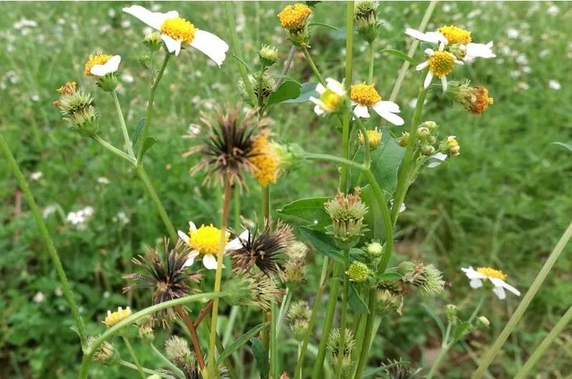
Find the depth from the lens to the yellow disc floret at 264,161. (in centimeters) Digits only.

18.5

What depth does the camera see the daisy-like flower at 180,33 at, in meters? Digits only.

0.220

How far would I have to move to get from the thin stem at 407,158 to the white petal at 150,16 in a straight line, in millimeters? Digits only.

77

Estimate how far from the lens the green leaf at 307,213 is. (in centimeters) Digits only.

22.0

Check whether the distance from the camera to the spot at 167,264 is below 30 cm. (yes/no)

yes

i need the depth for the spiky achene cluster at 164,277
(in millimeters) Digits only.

207

